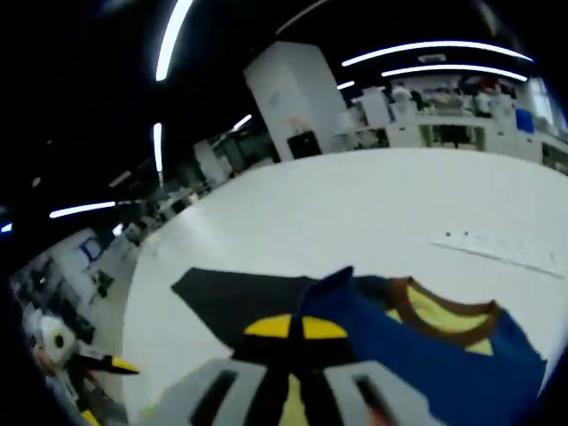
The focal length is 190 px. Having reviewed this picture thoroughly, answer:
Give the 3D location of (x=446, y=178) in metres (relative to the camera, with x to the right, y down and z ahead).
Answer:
(0.395, -0.126, 0.340)

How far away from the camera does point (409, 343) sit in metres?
0.118

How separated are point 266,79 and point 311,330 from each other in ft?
10.420

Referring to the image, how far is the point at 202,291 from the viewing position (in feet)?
1.059

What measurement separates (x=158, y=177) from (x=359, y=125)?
5022mm

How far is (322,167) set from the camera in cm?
79.5

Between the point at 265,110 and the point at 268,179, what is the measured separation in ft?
7.599

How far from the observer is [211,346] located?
205 mm

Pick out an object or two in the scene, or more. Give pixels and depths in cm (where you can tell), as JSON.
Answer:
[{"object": "blue sleeve", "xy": [418, 355], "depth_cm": 10.4}, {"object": "thin white strip", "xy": [506, 249]}, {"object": "grey sleeve", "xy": [240, 293], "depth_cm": 28.7}]

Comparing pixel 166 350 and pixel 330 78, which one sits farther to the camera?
pixel 330 78

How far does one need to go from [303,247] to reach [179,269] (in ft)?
1.195

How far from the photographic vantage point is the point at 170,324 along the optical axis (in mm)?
264

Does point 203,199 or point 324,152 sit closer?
point 203,199

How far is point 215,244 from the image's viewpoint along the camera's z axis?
0.500 metres

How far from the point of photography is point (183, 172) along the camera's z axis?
177.18 inches

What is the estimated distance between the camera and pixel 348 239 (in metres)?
0.309

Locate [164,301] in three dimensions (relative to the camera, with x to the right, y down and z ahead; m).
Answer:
(-0.299, 0.171, 0.339)
